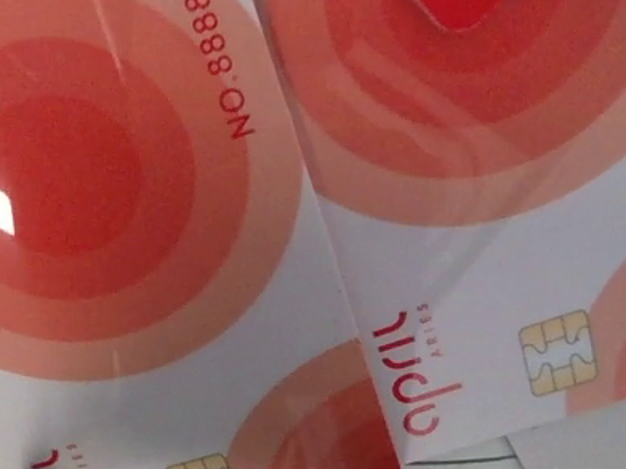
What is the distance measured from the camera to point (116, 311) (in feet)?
0.274

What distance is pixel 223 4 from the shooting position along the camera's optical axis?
0.073m

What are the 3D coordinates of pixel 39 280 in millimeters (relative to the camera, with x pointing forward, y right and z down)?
(81, -34, 6)

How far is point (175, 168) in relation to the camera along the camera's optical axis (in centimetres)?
7.8

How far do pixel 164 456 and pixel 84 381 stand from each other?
1.6 centimetres

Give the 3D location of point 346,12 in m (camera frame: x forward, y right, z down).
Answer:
(0.076, 0.003, -0.024)

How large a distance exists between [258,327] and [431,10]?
0.042 m

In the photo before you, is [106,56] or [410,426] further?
[410,426]

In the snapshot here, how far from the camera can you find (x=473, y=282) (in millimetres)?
90

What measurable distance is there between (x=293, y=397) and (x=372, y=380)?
1.1 cm

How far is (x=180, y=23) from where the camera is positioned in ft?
0.240

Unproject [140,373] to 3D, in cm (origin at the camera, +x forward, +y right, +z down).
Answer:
(8.7, -2.3, 1.8)

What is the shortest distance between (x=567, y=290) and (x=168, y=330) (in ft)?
0.166

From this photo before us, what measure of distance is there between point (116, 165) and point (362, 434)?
0.161 ft

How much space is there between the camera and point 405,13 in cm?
7.6

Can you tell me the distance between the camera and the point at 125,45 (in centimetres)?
7.3

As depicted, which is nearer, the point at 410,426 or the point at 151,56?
the point at 151,56

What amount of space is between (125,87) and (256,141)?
0.052ft

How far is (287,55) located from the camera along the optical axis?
7.6 cm

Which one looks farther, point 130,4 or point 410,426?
point 410,426

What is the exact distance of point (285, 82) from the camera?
3.04 inches
